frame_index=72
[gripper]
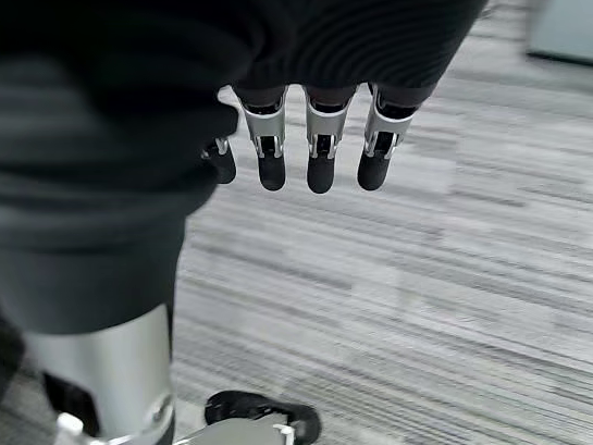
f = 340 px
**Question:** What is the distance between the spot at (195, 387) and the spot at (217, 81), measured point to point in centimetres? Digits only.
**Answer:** 57.6

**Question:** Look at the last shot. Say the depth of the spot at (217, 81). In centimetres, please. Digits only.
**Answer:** 6.5

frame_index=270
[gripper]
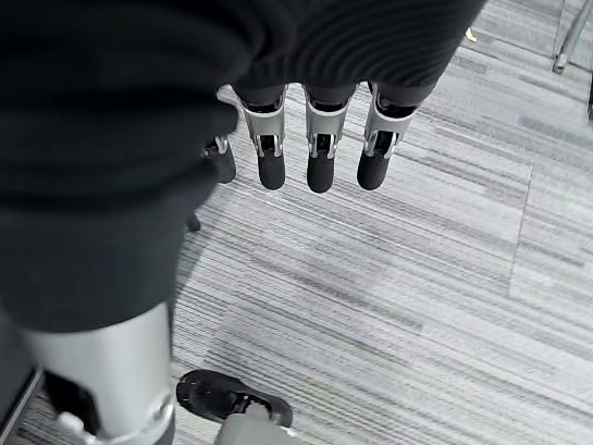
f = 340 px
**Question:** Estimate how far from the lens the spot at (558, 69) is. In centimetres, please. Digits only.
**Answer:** 80.7

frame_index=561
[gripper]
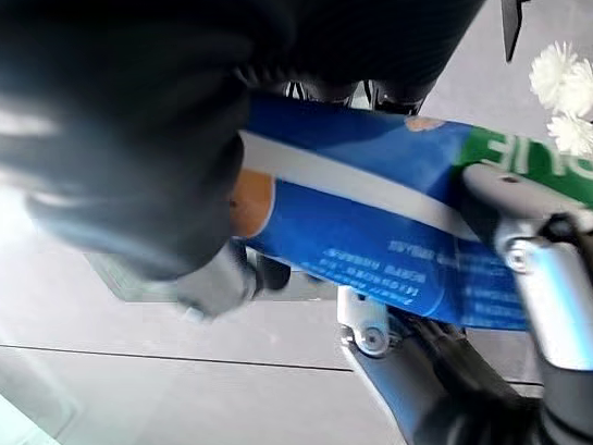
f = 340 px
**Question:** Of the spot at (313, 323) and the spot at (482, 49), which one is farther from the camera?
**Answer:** spot at (313, 323)

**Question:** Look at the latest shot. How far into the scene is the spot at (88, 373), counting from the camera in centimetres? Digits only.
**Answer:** 90.2

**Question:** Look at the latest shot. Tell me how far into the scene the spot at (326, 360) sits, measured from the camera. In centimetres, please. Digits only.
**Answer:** 62.1

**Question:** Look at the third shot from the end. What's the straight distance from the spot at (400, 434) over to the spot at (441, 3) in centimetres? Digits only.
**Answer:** 53.5

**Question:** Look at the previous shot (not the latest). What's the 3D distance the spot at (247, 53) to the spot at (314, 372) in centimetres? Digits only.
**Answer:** 54.2

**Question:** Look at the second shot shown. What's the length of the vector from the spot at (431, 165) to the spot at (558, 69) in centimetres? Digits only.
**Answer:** 42.1

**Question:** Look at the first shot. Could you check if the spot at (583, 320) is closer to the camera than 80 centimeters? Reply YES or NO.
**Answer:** YES.

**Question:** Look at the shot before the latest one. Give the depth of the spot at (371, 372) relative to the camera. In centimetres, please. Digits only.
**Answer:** 53.4

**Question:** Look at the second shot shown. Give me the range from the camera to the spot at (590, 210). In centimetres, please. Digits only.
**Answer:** 66.3

